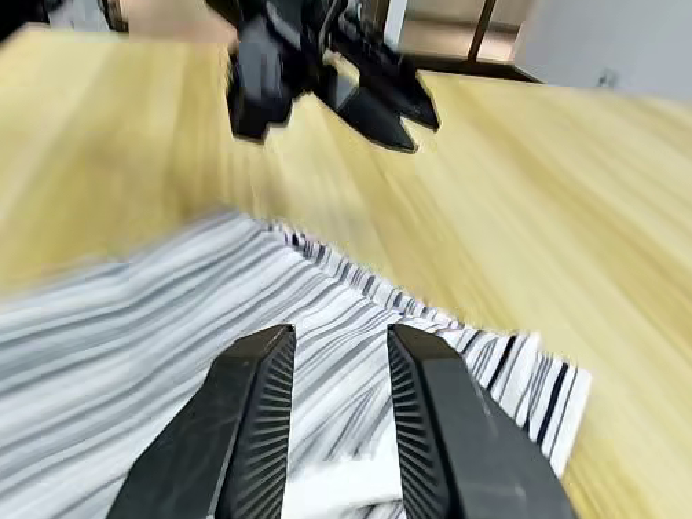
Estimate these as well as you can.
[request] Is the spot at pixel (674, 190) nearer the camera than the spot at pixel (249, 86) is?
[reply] No
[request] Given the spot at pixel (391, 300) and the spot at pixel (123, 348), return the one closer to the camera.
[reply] spot at pixel (123, 348)
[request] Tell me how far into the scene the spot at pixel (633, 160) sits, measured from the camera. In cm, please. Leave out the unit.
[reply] 47.6
